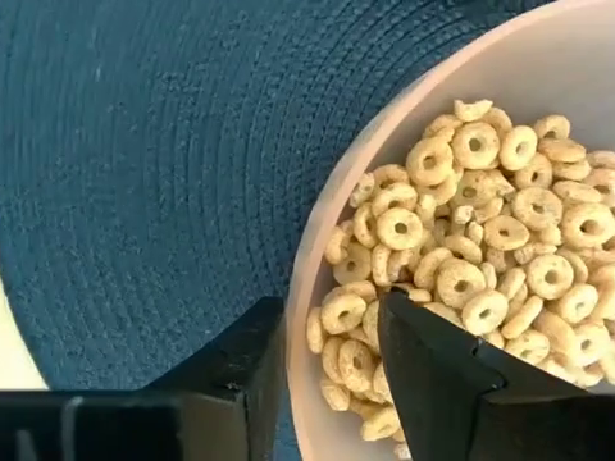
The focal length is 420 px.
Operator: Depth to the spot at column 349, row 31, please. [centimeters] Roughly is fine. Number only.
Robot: 15
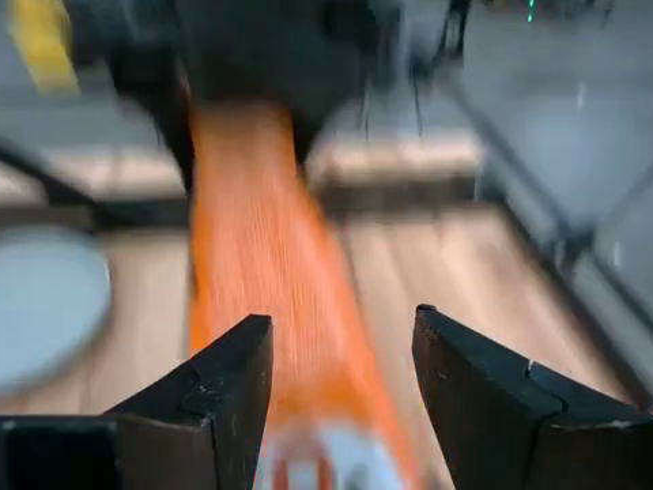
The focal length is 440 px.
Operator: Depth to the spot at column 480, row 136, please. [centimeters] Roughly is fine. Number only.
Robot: 248
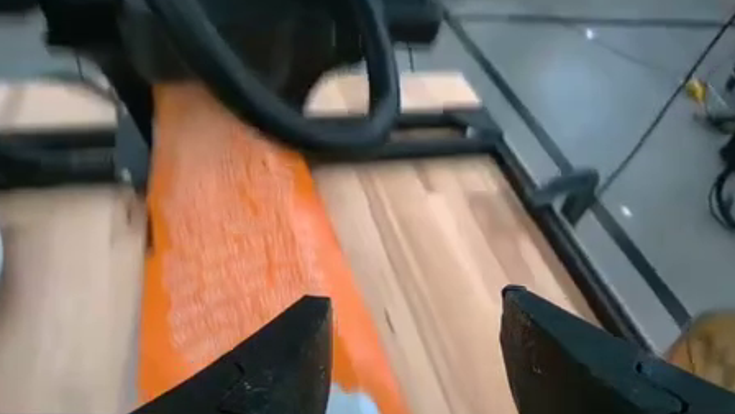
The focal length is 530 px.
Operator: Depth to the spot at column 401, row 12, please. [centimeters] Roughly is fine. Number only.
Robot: 21
